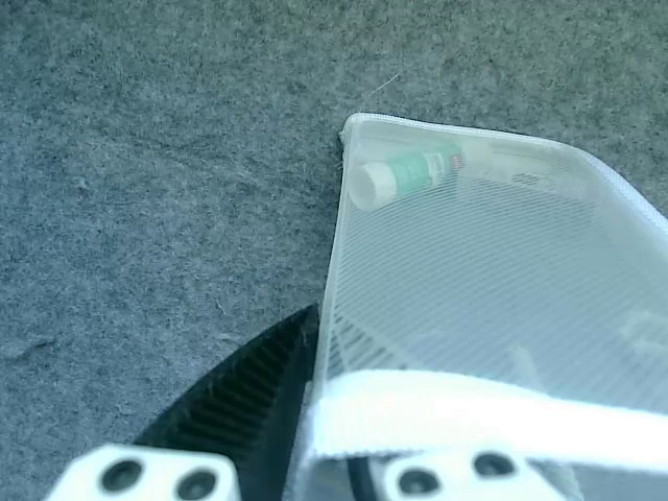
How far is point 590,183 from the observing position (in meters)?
0.252

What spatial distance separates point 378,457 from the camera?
0.083 metres

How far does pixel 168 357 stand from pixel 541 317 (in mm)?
203

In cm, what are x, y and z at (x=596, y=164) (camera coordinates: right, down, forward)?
(14.4, -4.7, 26.0)

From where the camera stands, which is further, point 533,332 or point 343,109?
point 343,109

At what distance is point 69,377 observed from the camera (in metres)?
0.275

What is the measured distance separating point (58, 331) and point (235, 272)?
108 millimetres

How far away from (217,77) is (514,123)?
0.545ft

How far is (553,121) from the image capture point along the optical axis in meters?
0.262

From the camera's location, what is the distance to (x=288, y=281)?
0.884ft

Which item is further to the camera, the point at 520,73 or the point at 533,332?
the point at 520,73

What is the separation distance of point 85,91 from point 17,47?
46 mm

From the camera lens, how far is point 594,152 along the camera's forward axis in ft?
0.861

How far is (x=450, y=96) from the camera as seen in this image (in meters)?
0.262

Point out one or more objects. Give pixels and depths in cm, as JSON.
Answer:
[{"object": "translucent ribbed pouch", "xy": [491, 283], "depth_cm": 23.4}, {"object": "green-and-white tube", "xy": [402, 175], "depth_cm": 24.8}]

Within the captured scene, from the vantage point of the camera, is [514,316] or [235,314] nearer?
[514,316]

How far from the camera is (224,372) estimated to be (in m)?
0.109

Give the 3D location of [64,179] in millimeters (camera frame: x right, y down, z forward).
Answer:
(-153, -40, 267)
